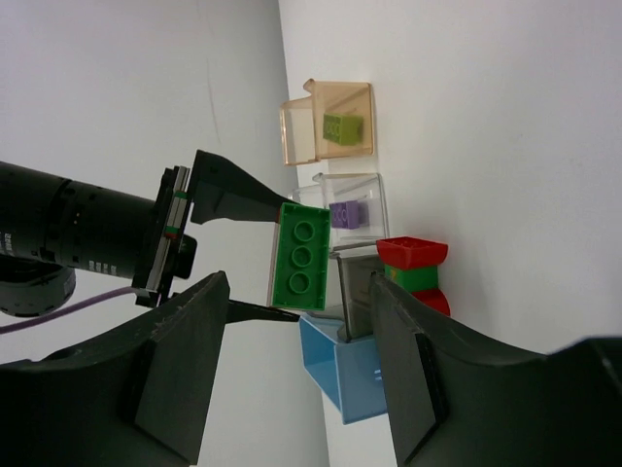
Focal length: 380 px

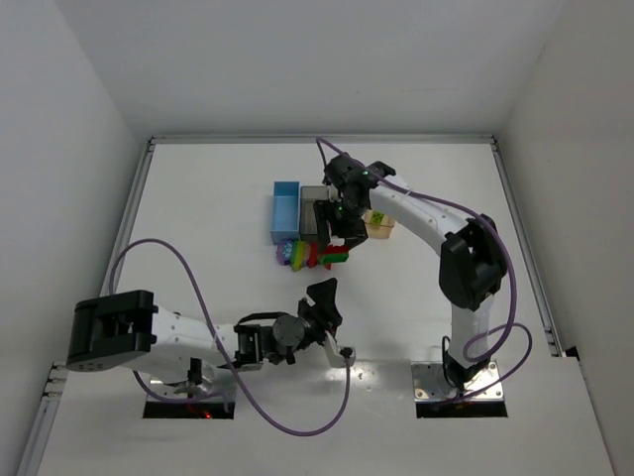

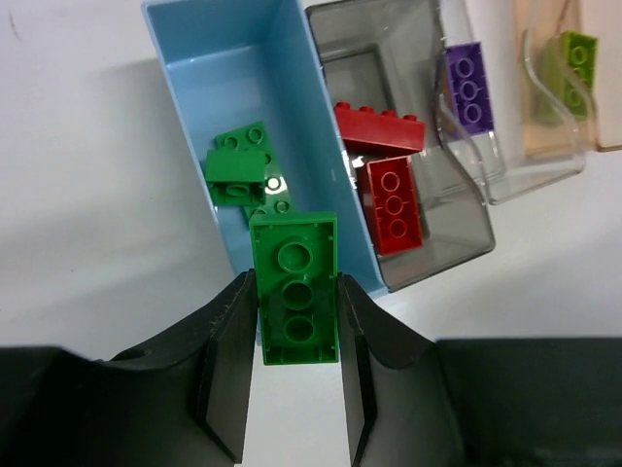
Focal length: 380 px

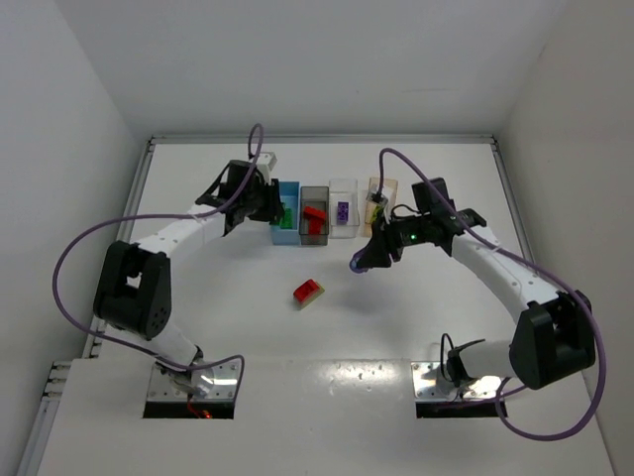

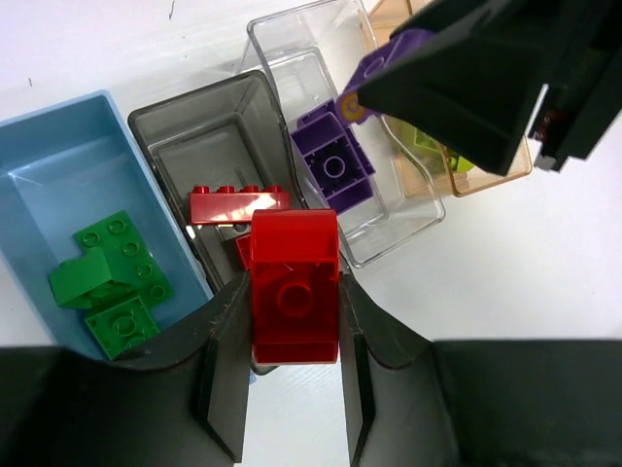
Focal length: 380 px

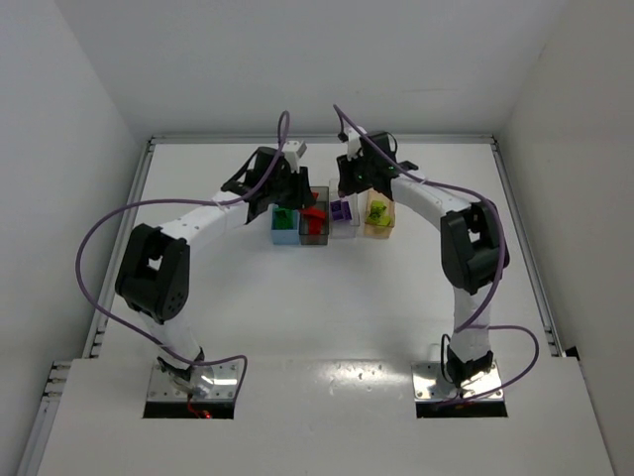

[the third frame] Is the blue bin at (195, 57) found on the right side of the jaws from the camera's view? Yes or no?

No.

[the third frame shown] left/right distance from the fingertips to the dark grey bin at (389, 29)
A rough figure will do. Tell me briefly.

Just about 6 cm right.

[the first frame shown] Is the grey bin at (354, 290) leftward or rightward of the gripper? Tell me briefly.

From what I can see, right.

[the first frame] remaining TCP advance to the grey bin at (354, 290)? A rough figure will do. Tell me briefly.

Roughly 10 cm ahead of the tips.

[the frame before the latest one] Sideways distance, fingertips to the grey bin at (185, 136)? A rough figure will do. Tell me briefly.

8 cm left, approximately.

